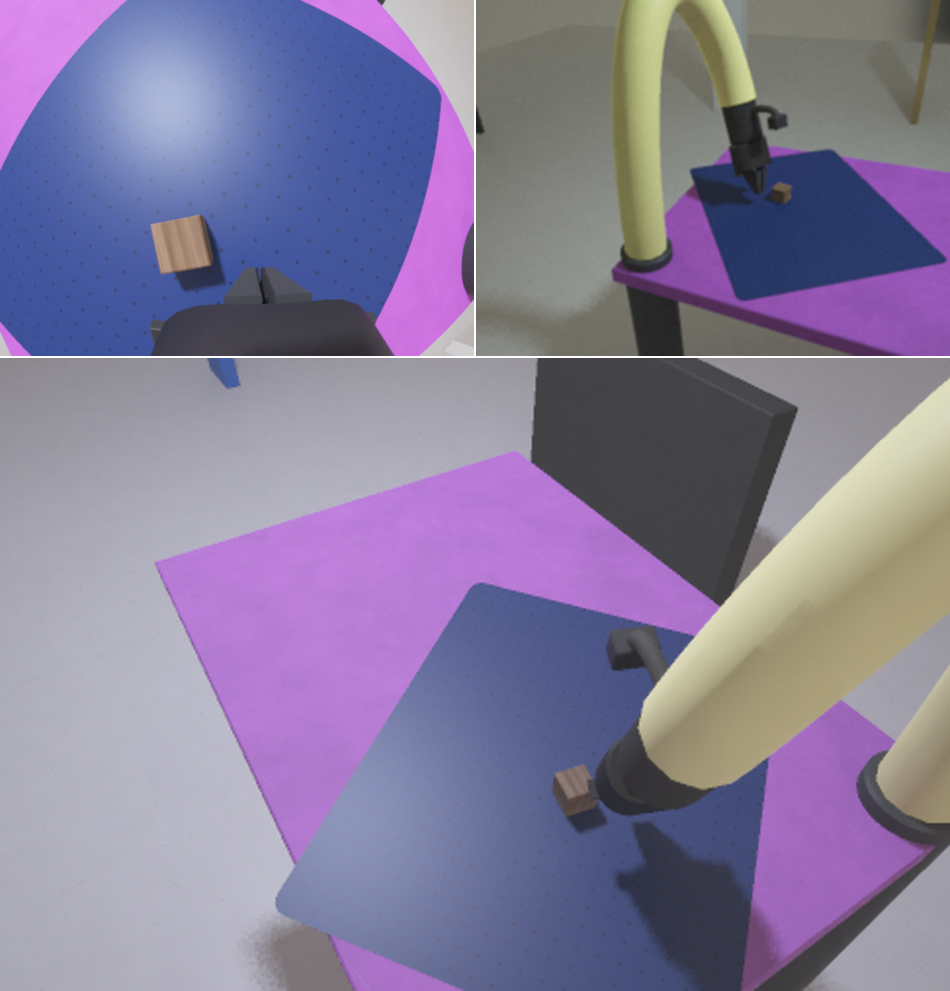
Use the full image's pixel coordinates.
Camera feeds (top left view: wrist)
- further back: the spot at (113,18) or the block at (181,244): The spot at (113,18)
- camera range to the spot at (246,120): 179 millimeters
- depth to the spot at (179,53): 189 millimeters
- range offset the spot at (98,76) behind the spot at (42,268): 35 millimeters
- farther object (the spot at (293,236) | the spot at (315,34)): The spot at (315,34)
